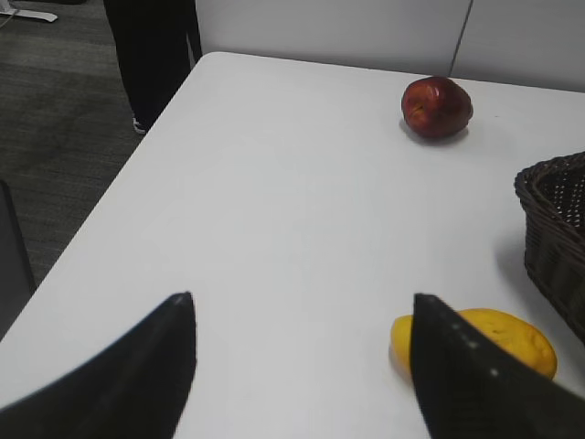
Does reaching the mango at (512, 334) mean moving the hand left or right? Right!
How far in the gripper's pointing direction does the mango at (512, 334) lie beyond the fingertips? Looks like 18.2cm.
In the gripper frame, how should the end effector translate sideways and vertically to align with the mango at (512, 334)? Move the gripper 16.1cm right and 13.9cm down.
